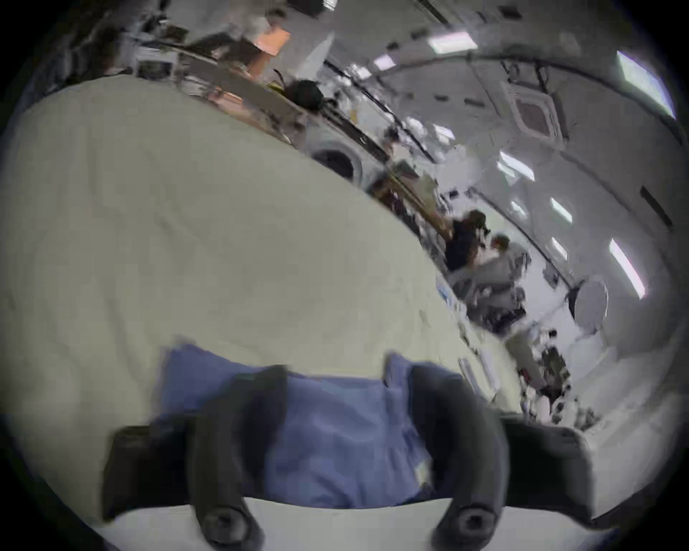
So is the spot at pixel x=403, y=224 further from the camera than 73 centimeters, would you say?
Yes.
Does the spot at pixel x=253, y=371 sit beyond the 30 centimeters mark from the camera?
No.
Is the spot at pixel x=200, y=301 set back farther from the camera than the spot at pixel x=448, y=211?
No.
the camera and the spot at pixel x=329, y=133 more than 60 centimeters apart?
Yes.
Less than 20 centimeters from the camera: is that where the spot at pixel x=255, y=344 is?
Yes.
